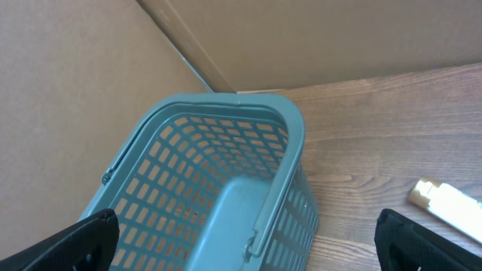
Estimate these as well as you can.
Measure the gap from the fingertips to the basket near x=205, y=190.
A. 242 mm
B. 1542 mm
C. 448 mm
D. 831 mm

C

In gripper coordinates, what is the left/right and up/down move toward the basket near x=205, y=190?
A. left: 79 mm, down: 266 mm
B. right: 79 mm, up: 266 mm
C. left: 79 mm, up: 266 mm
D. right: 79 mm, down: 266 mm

A

